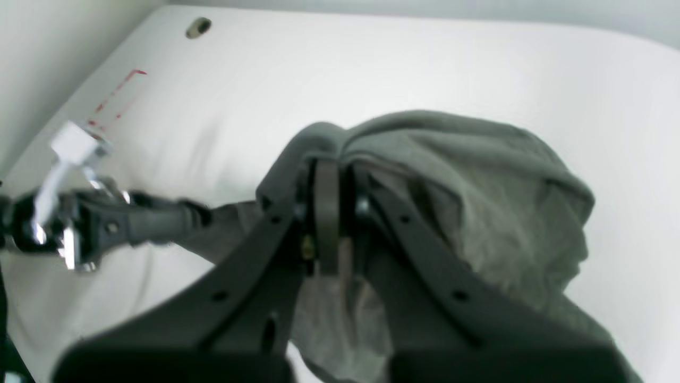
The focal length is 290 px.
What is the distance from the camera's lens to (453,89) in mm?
401

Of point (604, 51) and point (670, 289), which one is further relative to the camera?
point (604, 51)

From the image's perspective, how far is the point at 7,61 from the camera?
0.583 m

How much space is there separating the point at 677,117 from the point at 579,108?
0.092 meters

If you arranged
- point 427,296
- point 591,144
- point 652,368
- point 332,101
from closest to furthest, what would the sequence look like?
point 427,296 < point 652,368 < point 591,144 < point 332,101

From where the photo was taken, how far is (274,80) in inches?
19.72

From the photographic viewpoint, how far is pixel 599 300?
0.259 metres

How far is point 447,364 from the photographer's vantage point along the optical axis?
3.7cm

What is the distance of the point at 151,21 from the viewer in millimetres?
716

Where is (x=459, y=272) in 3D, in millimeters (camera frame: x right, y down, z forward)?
(26, 18, 65)

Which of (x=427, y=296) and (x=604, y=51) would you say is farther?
(x=604, y=51)

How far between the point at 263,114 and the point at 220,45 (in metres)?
0.242

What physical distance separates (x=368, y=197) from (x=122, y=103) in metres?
0.691

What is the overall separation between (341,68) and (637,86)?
0.382 m

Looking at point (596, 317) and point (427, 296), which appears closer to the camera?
point (427, 296)

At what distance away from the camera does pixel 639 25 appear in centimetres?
37.7

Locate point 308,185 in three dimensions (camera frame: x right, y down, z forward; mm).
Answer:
(-11, -2, 98)

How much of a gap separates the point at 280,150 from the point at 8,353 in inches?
18.34

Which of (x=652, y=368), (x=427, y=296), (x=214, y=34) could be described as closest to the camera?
(x=427, y=296)

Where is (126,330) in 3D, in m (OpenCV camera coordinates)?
(-0.036, 0.024, 0.049)

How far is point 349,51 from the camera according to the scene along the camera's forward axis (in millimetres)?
485

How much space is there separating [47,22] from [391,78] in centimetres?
74.7

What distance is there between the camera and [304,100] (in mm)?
462
